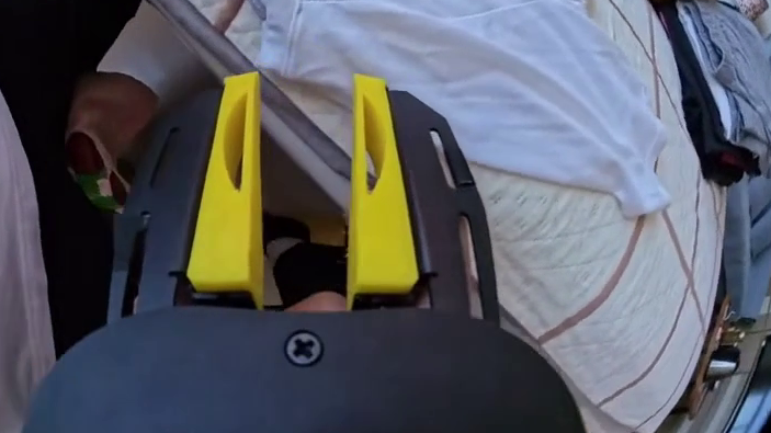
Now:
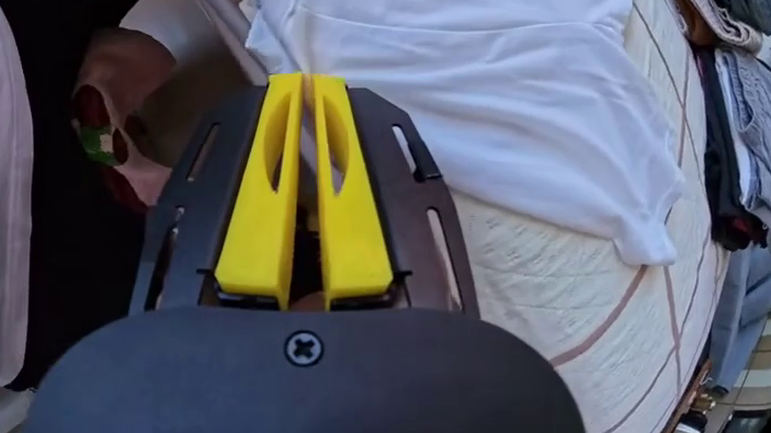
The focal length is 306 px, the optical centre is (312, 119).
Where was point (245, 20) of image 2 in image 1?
[232, 46]
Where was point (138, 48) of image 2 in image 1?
[121, 90]
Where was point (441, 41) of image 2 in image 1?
[422, 34]
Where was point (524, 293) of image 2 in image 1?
[536, 257]
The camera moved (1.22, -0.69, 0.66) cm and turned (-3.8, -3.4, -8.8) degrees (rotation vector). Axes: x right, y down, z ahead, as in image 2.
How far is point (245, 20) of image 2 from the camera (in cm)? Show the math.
Same point in image 1: (232, 46)
Lens distortion: small
Without the rotation = (232, 46) rotated by (3.8, 3.4, 8.8) degrees = (263, 15)
Shift in x = 263 − 245 = 18 px
Pixels from centre = 263 − 312 = -49 px
Depth = (focal length × move right − pixels from centre × move ahead) / shift = (306 × 1.22 − (-49) × 0.66) / 18 = (373.32 − (-32.34)) / 18 = 405.66 / 18 = 22.5 cm
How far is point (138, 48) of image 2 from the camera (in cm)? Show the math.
Same point in image 1: (121, 90)
Lens distortion: too large to triangulate
Depth by eye ≈ 40.7 cm
